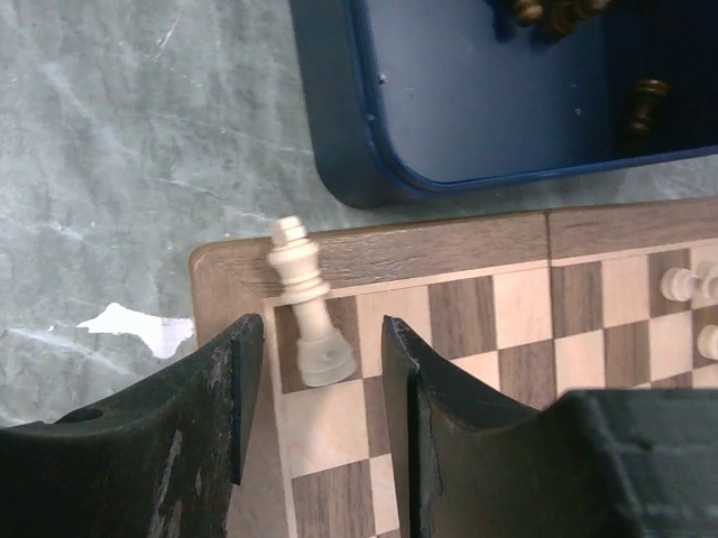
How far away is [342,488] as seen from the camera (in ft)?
0.582

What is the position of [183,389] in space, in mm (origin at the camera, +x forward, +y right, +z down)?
(87, -32, 22)

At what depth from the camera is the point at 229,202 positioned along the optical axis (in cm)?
18.1

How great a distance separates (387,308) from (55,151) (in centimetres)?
12.7

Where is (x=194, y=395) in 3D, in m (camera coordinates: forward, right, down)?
(0.086, -0.030, 0.023)

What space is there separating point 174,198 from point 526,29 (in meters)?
0.176

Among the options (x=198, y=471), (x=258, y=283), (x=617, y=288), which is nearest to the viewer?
(x=198, y=471)

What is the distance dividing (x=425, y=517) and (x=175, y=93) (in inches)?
6.28

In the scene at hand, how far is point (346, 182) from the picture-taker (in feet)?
0.571

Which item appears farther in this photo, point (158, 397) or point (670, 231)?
point (670, 231)

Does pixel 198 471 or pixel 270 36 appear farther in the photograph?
pixel 270 36

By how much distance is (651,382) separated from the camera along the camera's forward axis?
0.236 meters

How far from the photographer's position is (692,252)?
0.244 meters

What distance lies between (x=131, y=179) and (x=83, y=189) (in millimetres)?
16

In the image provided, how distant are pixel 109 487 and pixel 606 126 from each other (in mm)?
264

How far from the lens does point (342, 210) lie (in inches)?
7.79

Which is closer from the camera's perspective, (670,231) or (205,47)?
(205,47)

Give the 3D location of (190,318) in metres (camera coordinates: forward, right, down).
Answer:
(0.178, -0.063, 0.018)

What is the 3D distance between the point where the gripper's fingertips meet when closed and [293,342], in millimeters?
23

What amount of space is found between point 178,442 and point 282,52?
158mm

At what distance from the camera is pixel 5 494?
4.0cm

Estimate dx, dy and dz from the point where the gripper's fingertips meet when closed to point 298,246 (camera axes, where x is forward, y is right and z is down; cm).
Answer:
(0.5, -0.7, -2.5)

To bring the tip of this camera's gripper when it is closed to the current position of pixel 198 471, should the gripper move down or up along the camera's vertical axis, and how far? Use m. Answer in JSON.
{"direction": "down", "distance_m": 0.017}

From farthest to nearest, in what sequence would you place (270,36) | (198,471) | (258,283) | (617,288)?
(617,288), (270,36), (258,283), (198,471)

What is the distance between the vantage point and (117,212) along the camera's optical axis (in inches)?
6.56

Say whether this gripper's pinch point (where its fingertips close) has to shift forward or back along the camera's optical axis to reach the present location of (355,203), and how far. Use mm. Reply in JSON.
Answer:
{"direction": "forward", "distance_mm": 41}

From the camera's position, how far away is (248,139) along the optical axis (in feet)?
0.600
